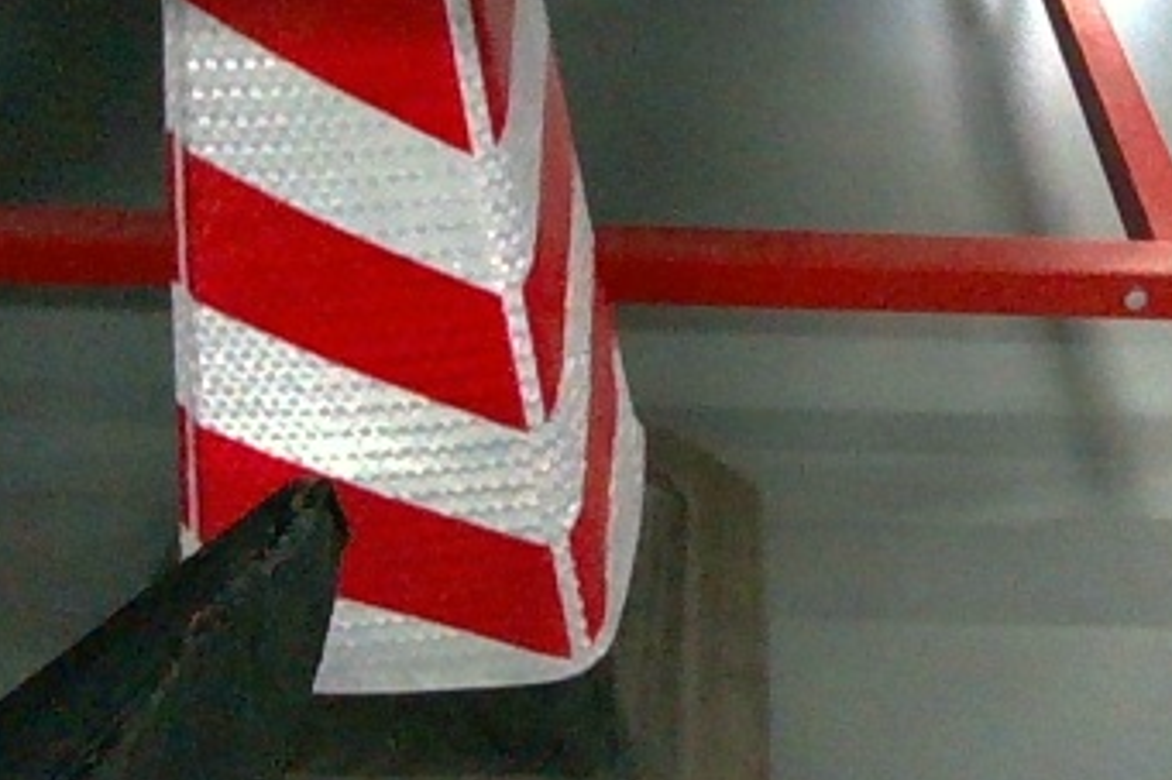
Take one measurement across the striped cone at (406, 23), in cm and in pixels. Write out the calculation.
Physical span ≈ 16.3 cm
Edges: (165, 35), (543, 17)
Apparent span = √((543 - 165)² + (35 - 17)²) = 378 px
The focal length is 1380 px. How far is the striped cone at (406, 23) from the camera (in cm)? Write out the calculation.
Depth = focal length × physical span / apparent span = 1380 × 16.3 / 378 = 59.5 cm
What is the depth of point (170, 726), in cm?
7.8
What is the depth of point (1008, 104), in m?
1.450
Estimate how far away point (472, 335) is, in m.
0.590
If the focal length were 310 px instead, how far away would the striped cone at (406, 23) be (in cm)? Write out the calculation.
Depth = focal length × physical span / apparent span = 310 × 16.3 / 378 = 13.4 cm
